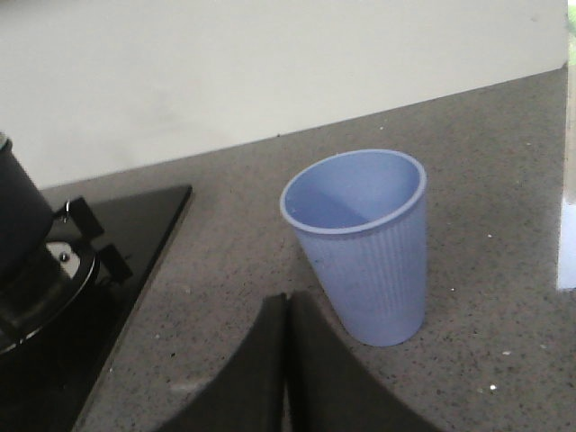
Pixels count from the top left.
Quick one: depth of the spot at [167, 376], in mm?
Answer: 312 mm
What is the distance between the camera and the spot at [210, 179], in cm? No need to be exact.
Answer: 55 cm
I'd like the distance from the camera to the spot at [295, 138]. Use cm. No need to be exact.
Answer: 58 cm
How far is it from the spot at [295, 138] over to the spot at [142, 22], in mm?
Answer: 232 mm
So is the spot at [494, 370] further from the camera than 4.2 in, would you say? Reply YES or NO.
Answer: YES
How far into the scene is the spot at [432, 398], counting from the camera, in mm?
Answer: 246 mm
